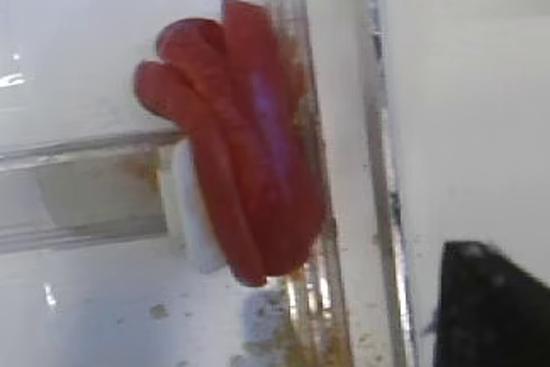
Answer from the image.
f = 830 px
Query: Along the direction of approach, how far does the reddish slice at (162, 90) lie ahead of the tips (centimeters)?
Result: Looks like 12.4 cm.
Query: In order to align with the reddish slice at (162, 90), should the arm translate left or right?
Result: Looks like left.
